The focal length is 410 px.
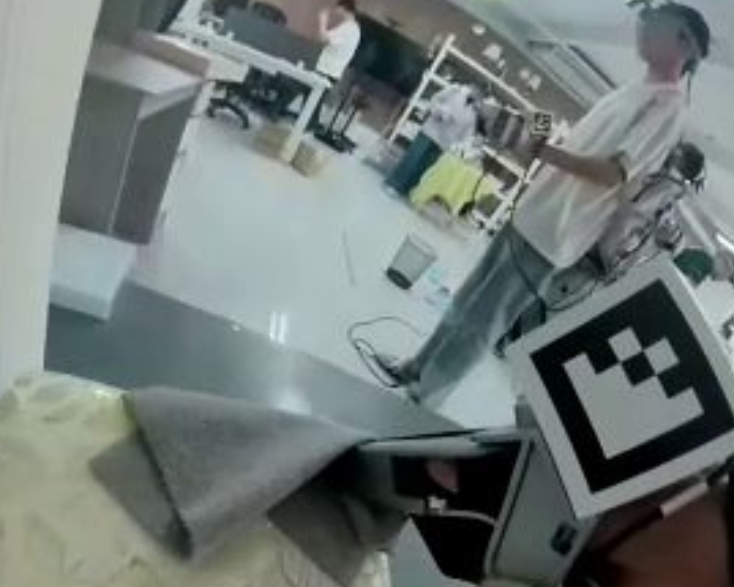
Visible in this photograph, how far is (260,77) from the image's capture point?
4112 millimetres

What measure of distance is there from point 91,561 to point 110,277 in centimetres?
84.2

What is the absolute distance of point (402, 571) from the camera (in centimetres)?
73.0

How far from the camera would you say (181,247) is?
1753mm

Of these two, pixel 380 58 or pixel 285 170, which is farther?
pixel 380 58

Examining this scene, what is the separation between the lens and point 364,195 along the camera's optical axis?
416.0 centimetres

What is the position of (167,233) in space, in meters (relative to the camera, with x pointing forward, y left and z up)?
(1.777, 0.887, 0.312)

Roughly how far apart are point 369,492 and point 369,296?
7.332ft

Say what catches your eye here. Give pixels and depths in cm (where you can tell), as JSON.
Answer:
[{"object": "person", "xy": [577, 192]}, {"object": "cloth", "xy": [227, 454], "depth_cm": 18.6}]

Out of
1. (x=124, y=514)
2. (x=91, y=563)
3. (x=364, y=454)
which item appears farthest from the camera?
(x=364, y=454)

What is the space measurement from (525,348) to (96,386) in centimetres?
21.0

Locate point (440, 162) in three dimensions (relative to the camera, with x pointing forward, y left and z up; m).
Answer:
(4.630, -0.800, 1.380)

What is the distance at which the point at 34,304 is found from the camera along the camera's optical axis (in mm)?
349

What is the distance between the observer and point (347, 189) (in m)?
4.009

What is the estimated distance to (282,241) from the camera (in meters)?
2.373

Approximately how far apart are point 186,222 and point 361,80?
3.971m

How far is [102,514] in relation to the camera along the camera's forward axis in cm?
13.3

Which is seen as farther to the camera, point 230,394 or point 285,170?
point 285,170
